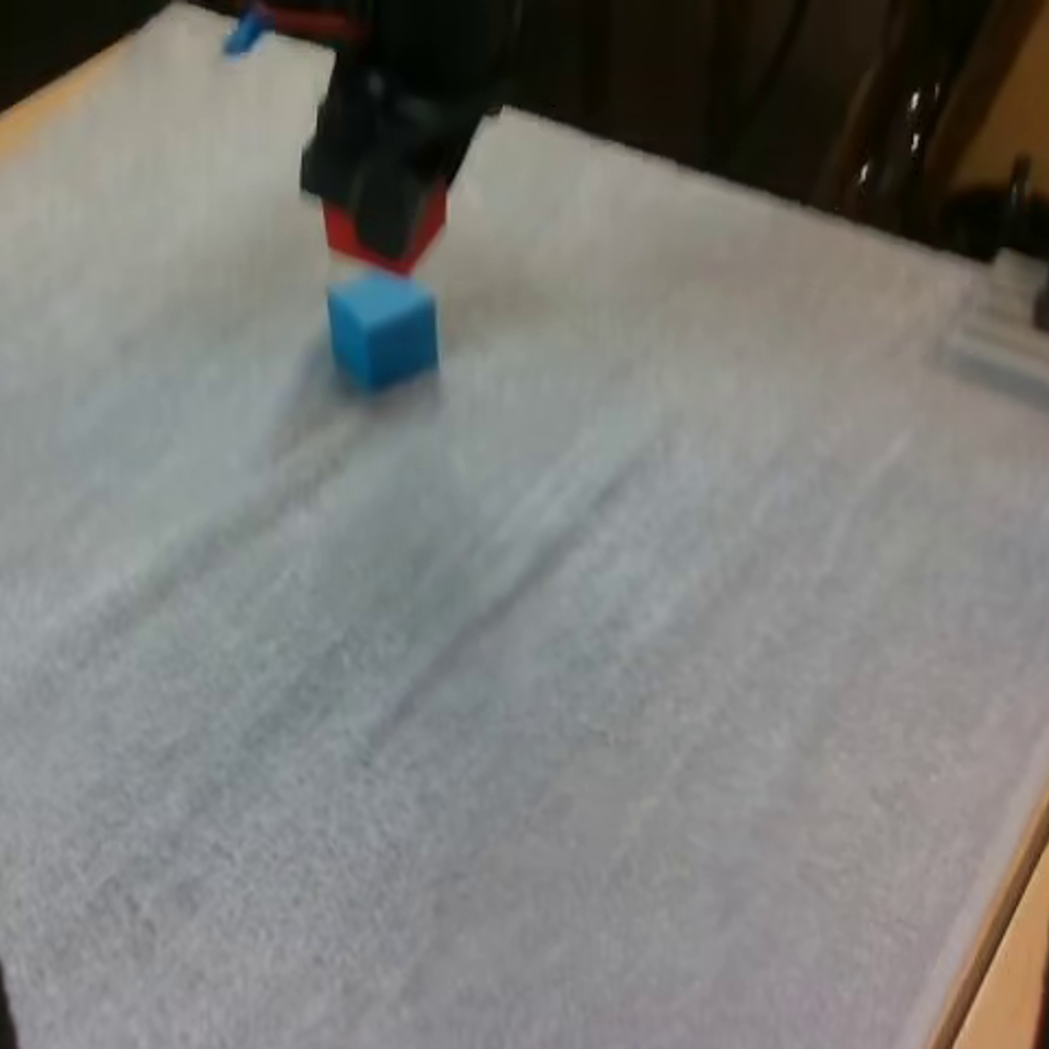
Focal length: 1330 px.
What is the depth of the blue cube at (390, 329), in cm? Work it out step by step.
Real span ~ 5.2 cm
Edge pixels: (333, 336), (436, 325)
Apparent span = sqrt((436 - 333)**2 + (336 - 325)**2) = 104 px
Distance from the camera = focal length * real span / apparent span = 1330 * 5.2 / 104 = 66.5 cm
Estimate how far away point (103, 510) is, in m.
0.614
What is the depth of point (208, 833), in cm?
49.8
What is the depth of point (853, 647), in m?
0.541
